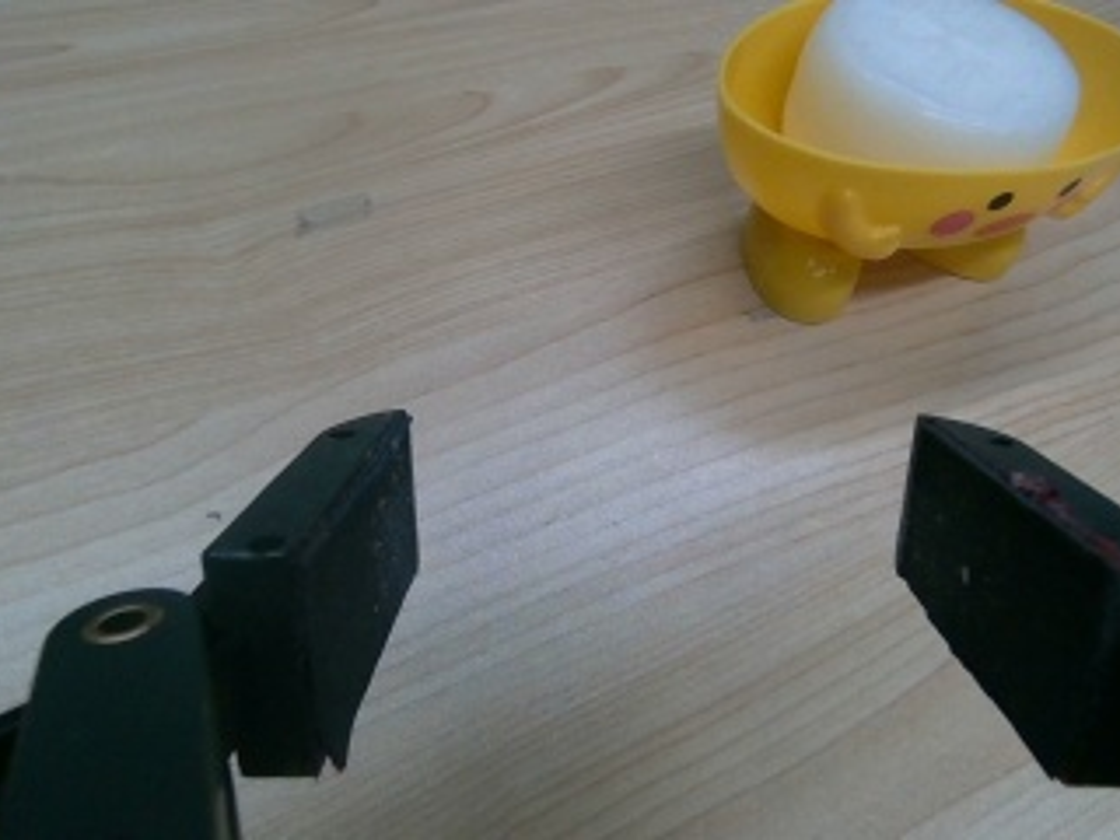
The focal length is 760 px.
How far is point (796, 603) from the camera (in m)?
0.17
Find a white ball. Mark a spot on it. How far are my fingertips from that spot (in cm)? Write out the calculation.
Where the fingertips would meet: pixel (649, 471), depth ~ 11.4 cm
White ball: pixel (936, 78), depth ~ 16.8 cm
Forward = object depth - fingertip depth = 16.8 - 11.4 = 5.4 cm
Right of the fingertips ~ 6.8 cm
Down from the fingertips ~ -8.4 cm
Straight-line distance = sqrt(forward**2 + right**2 + down**2) = sqrt(5.4**2 + 6.8**2 + (-8.4)**2) = 12.1 cm
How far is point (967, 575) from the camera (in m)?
0.09
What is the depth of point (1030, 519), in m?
0.08
